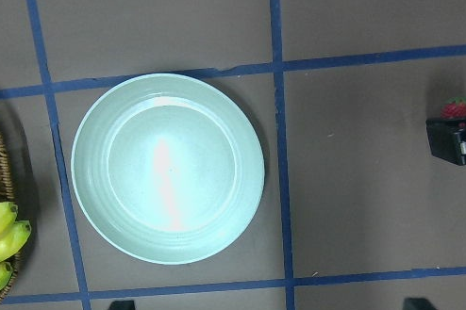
> How broad is the plate? Tell me briefly.
About 0.195m across.
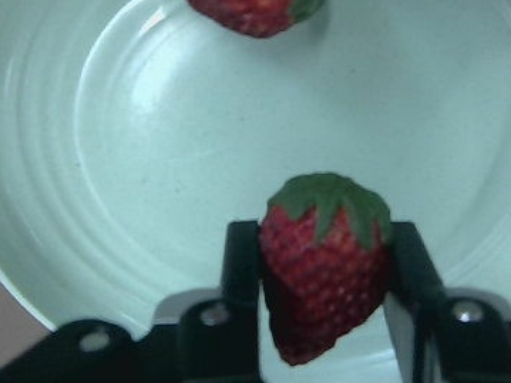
> How broad is the strawberry at (326,227)? Tell me briefly.
About 0.025m across.
